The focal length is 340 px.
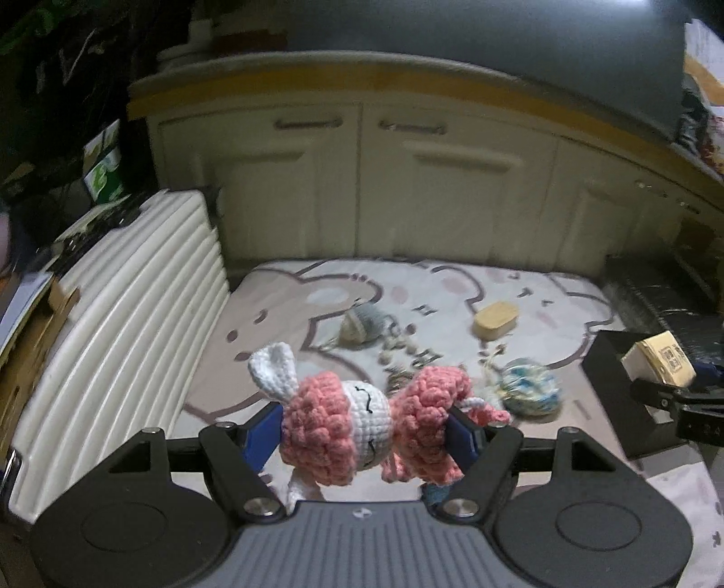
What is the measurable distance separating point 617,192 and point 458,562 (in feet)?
2.420

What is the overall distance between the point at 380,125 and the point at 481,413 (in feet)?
1.556

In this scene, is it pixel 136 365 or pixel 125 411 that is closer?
pixel 125 411

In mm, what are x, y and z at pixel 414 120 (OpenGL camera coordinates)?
(83, 325, -444)

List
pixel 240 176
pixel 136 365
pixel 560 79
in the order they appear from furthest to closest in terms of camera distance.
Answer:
pixel 240 176, pixel 560 79, pixel 136 365

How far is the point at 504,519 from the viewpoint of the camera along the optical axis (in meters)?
0.054

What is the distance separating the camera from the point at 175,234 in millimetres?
351

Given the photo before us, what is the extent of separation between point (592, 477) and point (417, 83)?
1.646 ft

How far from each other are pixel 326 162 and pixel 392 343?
310 millimetres

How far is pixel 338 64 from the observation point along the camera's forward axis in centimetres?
35.8

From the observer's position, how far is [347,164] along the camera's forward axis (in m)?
0.499

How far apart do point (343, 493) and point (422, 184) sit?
0.474m

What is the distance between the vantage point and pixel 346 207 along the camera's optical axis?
553 millimetres

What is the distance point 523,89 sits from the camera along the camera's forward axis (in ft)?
1.196

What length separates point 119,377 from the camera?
0.258 m

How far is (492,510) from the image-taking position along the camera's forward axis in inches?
2.43

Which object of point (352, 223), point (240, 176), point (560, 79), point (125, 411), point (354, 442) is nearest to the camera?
point (354, 442)

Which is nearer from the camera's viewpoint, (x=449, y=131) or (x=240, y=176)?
(x=449, y=131)

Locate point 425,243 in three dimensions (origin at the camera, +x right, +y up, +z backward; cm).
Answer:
(11.7, 16.0, -59.9)

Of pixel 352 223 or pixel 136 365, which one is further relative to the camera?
pixel 352 223

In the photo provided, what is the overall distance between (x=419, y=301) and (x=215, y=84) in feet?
1.543

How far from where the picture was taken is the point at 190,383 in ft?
1.315

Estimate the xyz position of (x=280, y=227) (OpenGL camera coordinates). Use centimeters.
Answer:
(-14.5, 18.4, -57.4)
